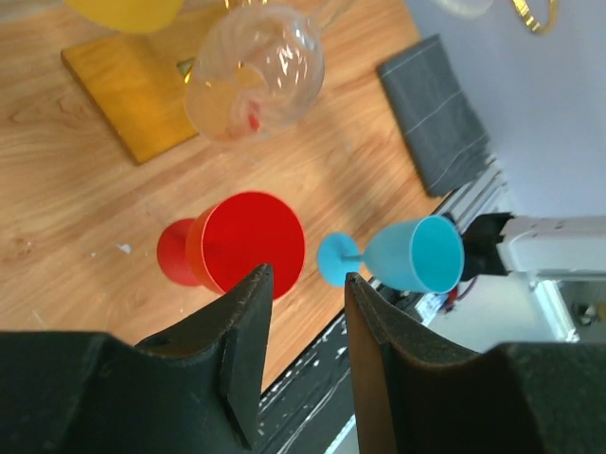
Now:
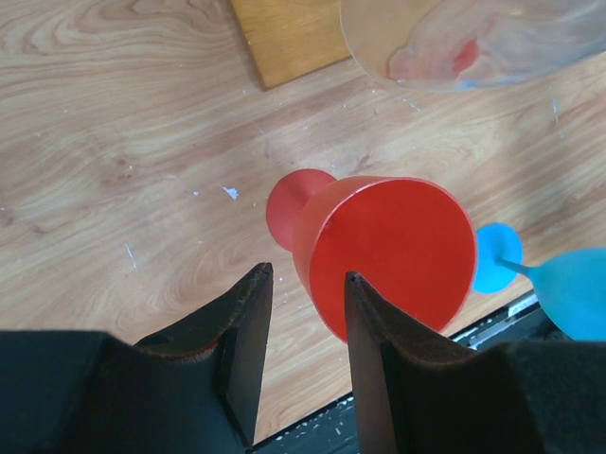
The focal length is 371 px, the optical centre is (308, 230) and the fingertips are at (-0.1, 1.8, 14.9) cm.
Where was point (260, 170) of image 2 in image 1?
[146, 226]
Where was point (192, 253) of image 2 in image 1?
[99, 306]
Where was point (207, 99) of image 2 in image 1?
[91, 179]
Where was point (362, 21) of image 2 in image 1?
[201, 109]
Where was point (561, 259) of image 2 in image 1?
[372, 239]
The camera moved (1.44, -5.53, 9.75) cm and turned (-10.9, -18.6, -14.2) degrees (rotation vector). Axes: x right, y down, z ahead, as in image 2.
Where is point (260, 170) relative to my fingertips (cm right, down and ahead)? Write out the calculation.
In image 1: (146, 226)
Lens distortion: small
With the camera's turn undone = (146, 226) rotated by (10.9, 18.6, 14.2) degrees = (286, 134)
Parallax in y = 134 - 170 = -36 px
Pixels from centre = 134 - 230 = -96 px
Depth = (focal length * move down - pixels from centre * move ahead) / parallax = (371 * (-5.53) - (-96) * 9.75) / (-36) = (-2051.63 - (-936)) / (-36) = -1115.63 / (-36) = 31.0 cm
Right of the camera = (x - centre x) * depth / focal length = (260 - 308) * 31.0 / 371 = -4.0 cm
Down from the camera = (y - centre y) * depth / focal length = (170 - 230) * 31.0 / 371 = -5.0 cm
Offset = (right, down, depth) - fingertips = (-4.0, -5.0, 31.0) - (-0.1, 1.8, 14.9) = (-3.9, -6.8, 16.1) cm
Would closing now pinch that exact spot? no
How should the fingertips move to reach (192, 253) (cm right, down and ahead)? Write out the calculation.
In image 1: (99, 306)
Lens distortion: small
With the camera's turn undone = (99, 306) rotated by (10.9, 18.6, 14.2) degrees = (235, 197)
Parallax in y = 197 - 253 = -56 px
Pixels from centre = 197 - 230 = -33 px
Depth = (focal length * move down - pixels from centre * move ahead) / parallax = (371 * (-5.53) - (-33) * 9.75) / (-56) = (-2051.63 - (-321.75)) / (-56) = -1729.88 / (-56) = 30.9 cm
Right of the camera = (x - centre x) * depth / focal length = (192 - 308) * 30.9 / 371 = -9.7 cm
Down from the camera = (y - centre y) * depth / focal length = (253 - 230) * 30.9 / 371 = 1.9 cm
Offset = (right, down, depth) - fingertips = (-9.7, 1.9, 30.9) - (-0.1, 1.8, 14.9) = (-9.6, 0.1, 16.0) cm
Would closing now pinch that exact spot? no
